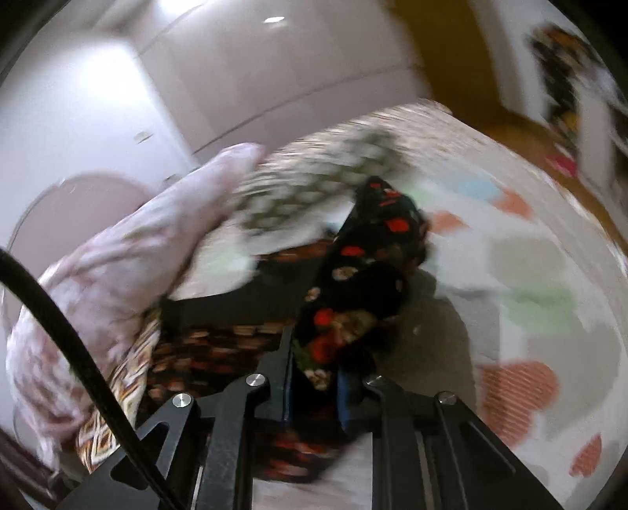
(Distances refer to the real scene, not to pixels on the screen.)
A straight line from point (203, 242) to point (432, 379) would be 683 millimetres long.
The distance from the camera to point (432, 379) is 191 millimetres.
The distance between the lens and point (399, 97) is 1627 millimetres.
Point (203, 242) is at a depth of 681 millimetres.
